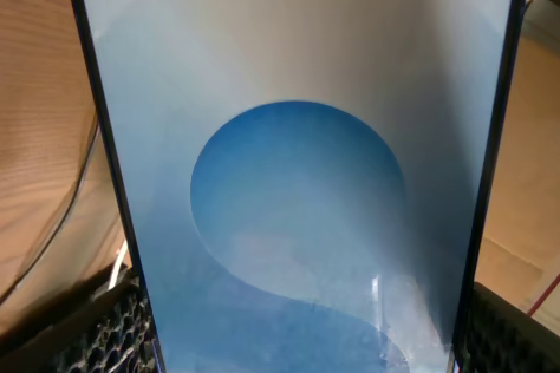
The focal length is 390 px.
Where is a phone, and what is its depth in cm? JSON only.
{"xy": [300, 71], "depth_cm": 7.1}
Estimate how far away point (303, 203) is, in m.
0.080
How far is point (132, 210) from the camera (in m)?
0.082
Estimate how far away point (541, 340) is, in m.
0.064
